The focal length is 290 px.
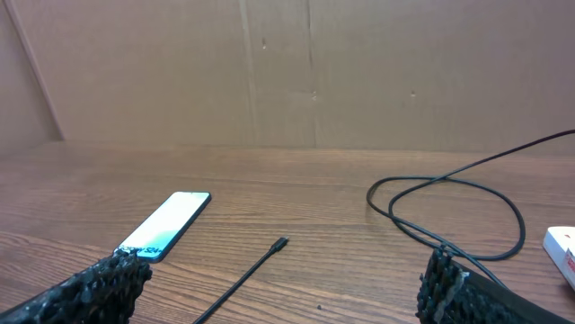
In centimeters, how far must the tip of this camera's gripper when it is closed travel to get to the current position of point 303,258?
27.1

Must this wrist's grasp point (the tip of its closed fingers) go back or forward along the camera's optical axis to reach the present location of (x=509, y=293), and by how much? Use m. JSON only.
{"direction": "back", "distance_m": 0.028}

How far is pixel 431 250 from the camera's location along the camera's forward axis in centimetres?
34.1

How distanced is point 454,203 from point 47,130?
116.3 centimetres

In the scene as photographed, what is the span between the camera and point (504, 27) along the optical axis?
1.527ft

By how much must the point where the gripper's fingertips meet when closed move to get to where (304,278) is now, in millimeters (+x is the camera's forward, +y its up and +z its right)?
(230, -97, 22)

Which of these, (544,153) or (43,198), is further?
(43,198)

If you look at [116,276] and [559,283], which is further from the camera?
[559,283]

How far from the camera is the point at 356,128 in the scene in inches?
24.11

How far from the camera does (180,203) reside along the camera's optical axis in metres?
0.483

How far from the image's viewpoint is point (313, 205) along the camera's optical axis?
1.479ft

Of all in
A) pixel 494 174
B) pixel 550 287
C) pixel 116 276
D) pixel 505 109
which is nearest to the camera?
pixel 116 276

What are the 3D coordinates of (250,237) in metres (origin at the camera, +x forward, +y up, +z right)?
(0.399, -0.105, -0.047)

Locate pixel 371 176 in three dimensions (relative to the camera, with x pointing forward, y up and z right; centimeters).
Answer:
(51.3, -2.9, 15.3)

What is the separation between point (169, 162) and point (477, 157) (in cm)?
64.0

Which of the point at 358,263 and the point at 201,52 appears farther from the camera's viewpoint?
the point at 201,52

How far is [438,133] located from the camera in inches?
22.18

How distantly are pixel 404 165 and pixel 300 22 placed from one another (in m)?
0.337

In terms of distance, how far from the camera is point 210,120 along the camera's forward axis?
2.366 feet

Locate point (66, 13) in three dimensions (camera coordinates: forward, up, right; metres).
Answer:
(0.735, 0.373, -0.555)

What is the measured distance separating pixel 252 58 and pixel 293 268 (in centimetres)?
45.3

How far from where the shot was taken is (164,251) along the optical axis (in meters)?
0.382

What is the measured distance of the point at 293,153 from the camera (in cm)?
64.1

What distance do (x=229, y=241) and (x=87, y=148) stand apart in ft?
2.247

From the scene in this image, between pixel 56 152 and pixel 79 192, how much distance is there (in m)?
0.358

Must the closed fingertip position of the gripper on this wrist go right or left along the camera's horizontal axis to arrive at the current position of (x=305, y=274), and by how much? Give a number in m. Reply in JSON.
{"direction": "right", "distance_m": 0.024}

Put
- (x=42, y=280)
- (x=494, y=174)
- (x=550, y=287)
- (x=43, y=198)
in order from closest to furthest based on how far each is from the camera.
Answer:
(x=550, y=287), (x=42, y=280), (x=494, y=174), (x=43, y=198)
